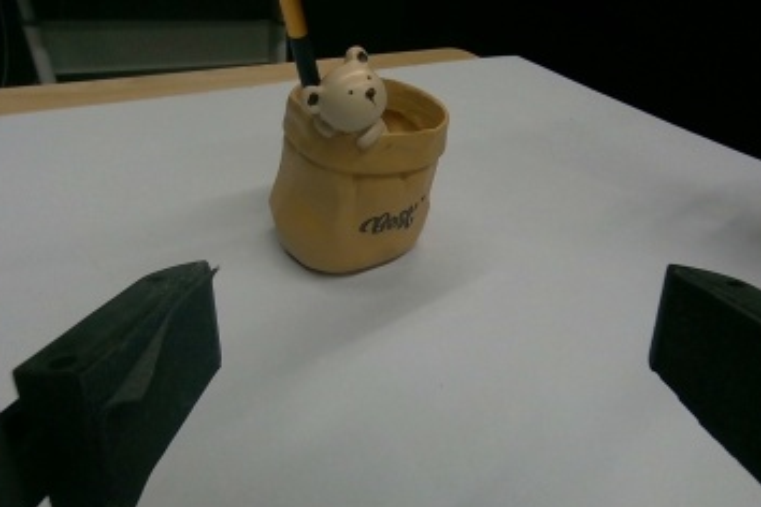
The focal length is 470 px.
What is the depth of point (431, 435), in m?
0.180
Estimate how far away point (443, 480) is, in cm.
16.7
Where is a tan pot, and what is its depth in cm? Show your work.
Pixel: (349, 198)
Edge pixels: (282, 162), (428, 188)
Size in pixels = √((428 − 282)² + (188 − 162)²) = 148 px
Actual size ≈ 7.1 cm
Depth = focal length × actual size ÷ size in pixels = 470 × 7.1 ÷ 148 = 22.5 cm
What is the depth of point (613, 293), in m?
0.266
